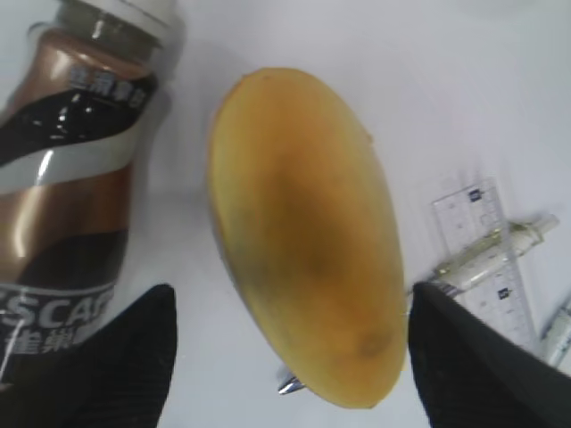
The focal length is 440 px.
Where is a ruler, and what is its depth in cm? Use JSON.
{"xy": [482, 259], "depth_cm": 19.4}
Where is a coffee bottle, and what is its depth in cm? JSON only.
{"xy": [76, 170], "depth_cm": 12.5}
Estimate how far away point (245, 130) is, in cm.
12.0
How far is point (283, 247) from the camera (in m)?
0.123
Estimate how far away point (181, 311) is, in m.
0.187
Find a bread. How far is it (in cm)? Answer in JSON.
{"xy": [303, 235], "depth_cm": 12.2}
